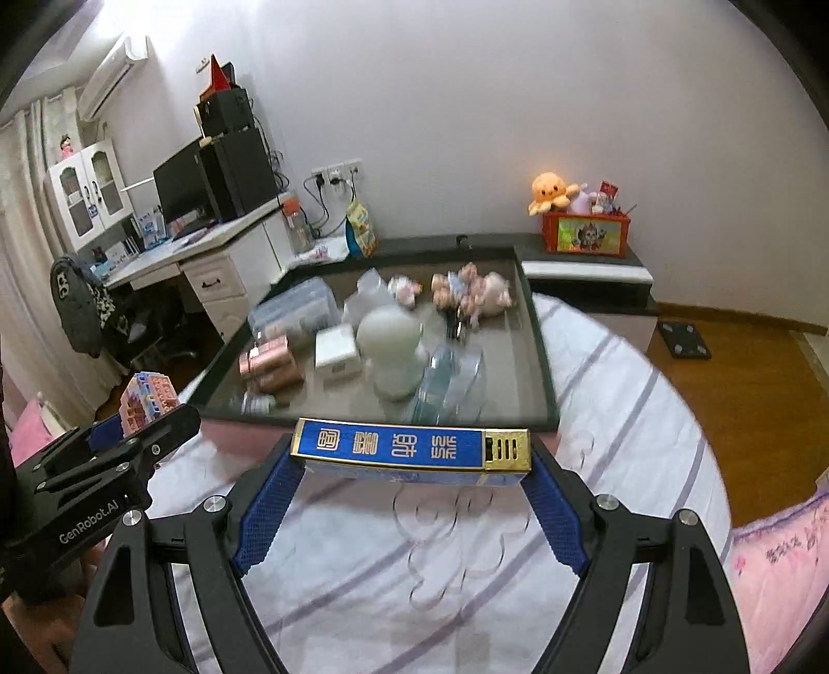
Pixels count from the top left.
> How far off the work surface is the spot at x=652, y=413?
Around 0.000 m.
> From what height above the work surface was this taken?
Around 0.197 m.
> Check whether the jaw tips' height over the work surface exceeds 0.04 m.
Yes.
